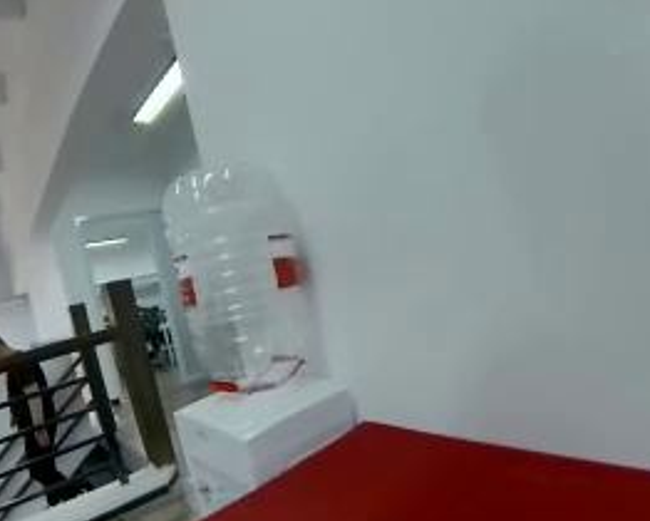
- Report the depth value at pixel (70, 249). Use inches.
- roughly 142.2in
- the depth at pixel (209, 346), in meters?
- roughly 0.693m
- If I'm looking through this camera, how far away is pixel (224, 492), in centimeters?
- roughly 63.3cm
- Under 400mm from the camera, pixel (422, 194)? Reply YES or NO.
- NO
